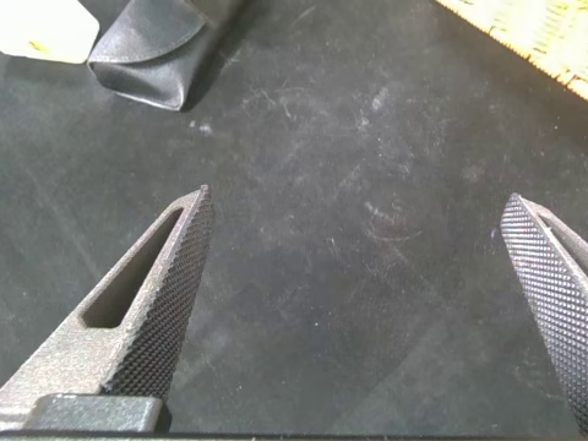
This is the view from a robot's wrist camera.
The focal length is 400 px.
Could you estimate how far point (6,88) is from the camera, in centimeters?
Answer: 35.9 centimeters.
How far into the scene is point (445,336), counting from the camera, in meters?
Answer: 0.225 meters.
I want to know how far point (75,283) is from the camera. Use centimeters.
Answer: 29.5 centimeters.
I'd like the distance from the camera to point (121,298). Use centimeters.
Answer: 9.5 centimeters.
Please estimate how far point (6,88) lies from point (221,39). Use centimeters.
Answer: 19.4 centimeters.
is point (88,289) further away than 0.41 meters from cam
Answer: No.
